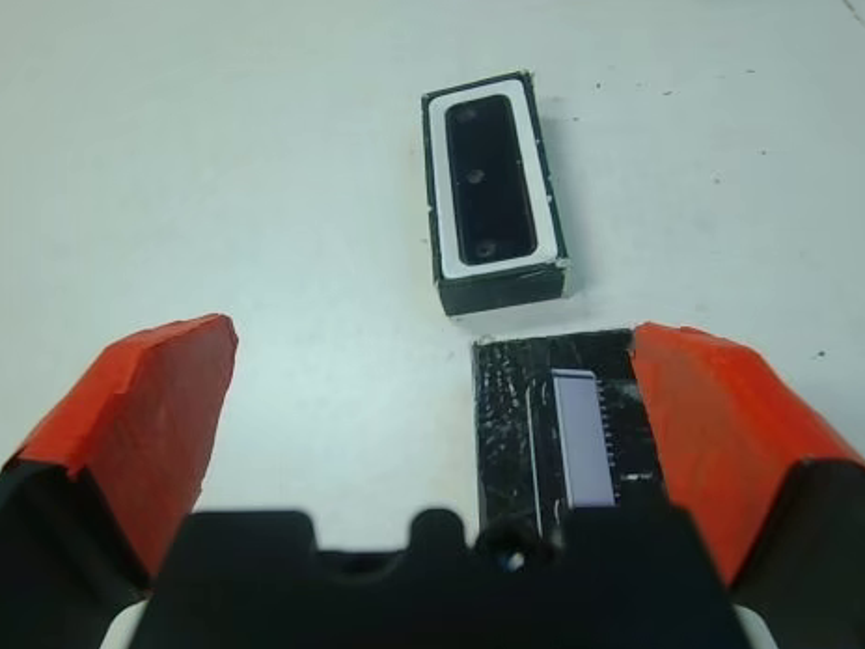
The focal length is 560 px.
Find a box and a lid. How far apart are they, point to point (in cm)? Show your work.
Box: pixel (439, 198), depth: about 21.9 cm
Lid: pixel (554, 429), depth: about 16.3 cm
Difference across the image: about 9.2 cm
Depth difference = 21.9 - 16.3 = 5.6 cm
Distance = sqrt(difference across the image^2 + depth difference^2) = sqrt(9.2^2 + 5.6^2) = 10.8 cm
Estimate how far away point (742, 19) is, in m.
0.25
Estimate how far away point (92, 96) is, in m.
0.35
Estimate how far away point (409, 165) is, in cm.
26.1
